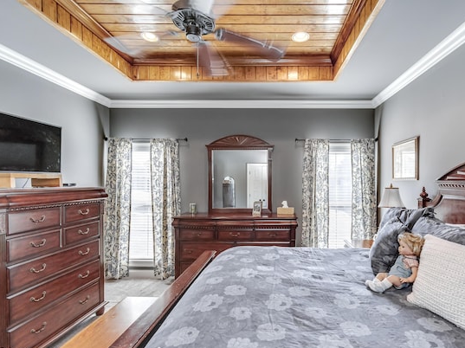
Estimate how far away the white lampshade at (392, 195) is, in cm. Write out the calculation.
Endpoints: (378, 205), (404, 205)
Physical size ≈ 29.0 cm
Apparent size = 404 - 378 = 26 px
Focal length ≈ 260 px
Depth = focal length · physical size / apparent size = 260 · 29.0 / 26 = 290.0 cm
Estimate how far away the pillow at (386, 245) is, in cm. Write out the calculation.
Endpoints: (396, 221), (373, 276)
Physical size ≈ 39.3 cm
Apparent size = √((396 - 373)² + (276 - 221)²) = 60 px
Depth = focal length · physical size / apparent size = 260 · 39.3 / 60 = 170.3 cm
